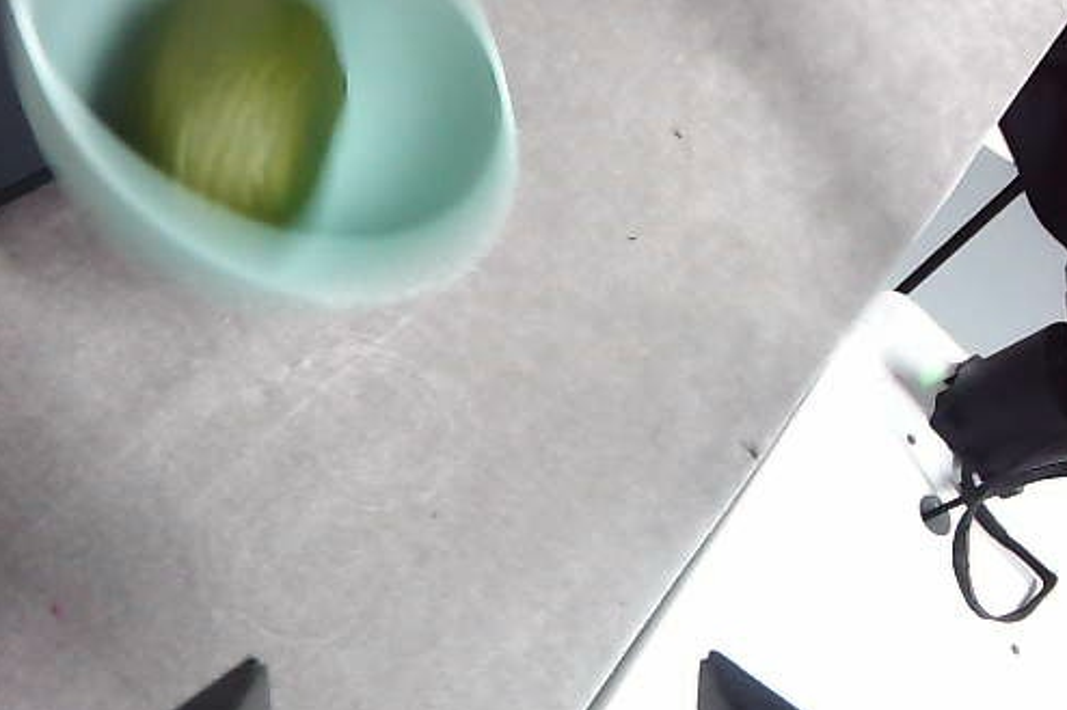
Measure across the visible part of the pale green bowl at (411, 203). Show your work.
Actual span ≈ 13.8 cm
Edge pixels: (29, 116), (510, 116)
Span in the image = 510 - 29 = 481 px
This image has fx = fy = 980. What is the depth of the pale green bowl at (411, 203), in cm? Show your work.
Distance = focal length * actual span / span in the image = 980 * 13.8 / 481 = 28.1 cm
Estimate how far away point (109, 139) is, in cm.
24.3
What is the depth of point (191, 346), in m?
0.33
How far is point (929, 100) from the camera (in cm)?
59.0
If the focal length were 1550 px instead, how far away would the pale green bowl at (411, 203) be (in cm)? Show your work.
Distance = focal length * actual span / span in the image = 1550 * 13.8 / 481 = 44.5 cm
